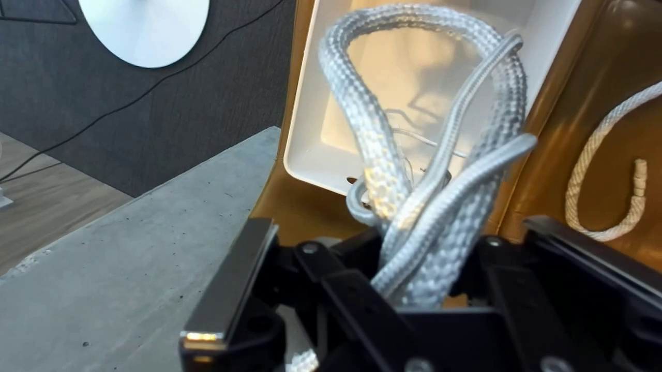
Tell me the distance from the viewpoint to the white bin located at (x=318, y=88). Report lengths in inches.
23.7 in
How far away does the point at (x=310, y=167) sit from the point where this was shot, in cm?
62.4 cm
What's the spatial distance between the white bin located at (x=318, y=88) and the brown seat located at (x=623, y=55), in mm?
445 mm
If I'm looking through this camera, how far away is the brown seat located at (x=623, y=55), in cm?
54.7 cm
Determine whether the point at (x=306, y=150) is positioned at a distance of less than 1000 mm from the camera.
yes
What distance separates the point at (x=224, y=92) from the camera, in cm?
152.8 cm
